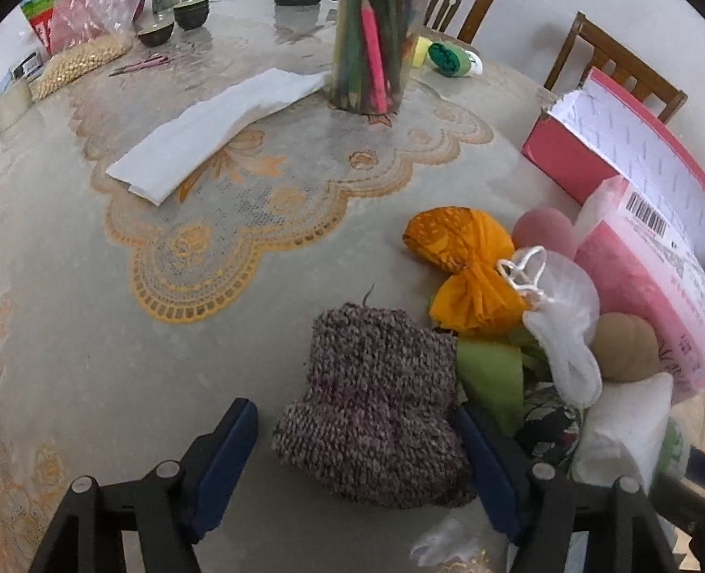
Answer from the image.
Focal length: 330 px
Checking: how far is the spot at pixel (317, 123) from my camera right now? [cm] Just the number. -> 21.6
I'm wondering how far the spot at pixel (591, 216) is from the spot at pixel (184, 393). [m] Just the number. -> 0.231
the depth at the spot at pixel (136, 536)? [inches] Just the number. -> 3.2
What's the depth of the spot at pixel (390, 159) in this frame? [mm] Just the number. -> 203
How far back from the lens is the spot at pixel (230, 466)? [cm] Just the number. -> 8.1
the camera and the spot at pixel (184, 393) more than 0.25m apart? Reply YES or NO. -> NO
